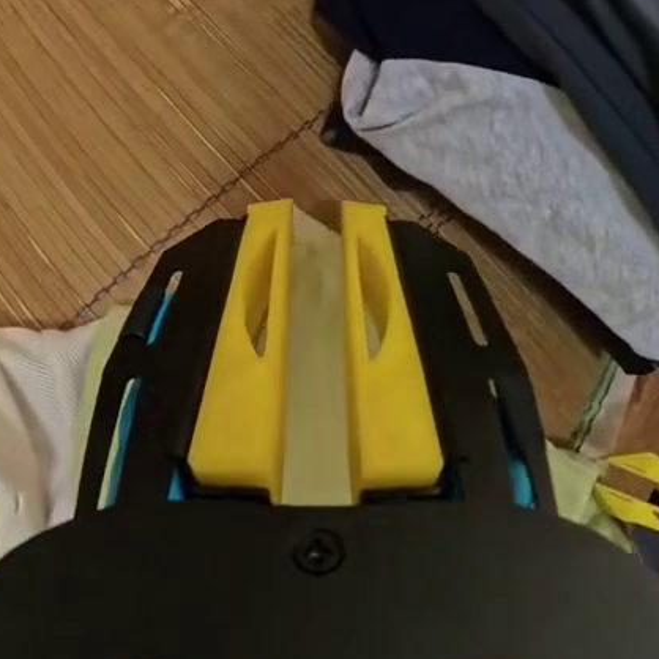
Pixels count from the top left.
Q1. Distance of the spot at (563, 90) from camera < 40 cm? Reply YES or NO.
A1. YES.

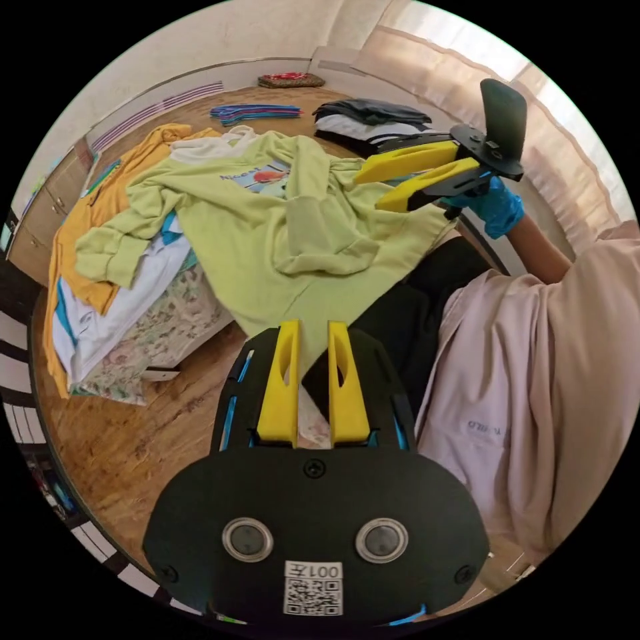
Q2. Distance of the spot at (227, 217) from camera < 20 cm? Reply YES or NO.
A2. NO.

